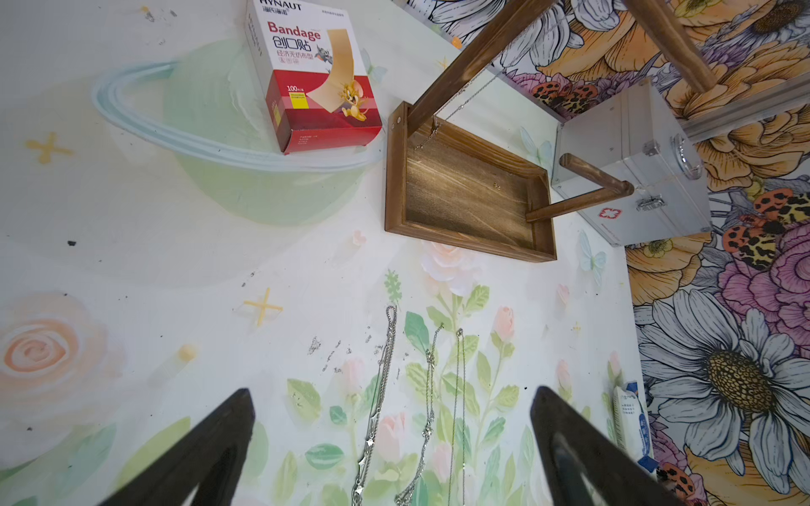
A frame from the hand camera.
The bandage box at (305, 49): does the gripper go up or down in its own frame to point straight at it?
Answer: Up.
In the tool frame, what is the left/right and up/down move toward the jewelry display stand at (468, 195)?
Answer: Right 10.9 cm, down 4.4 cm.
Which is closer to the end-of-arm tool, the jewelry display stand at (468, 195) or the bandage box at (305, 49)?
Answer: The bandage box.
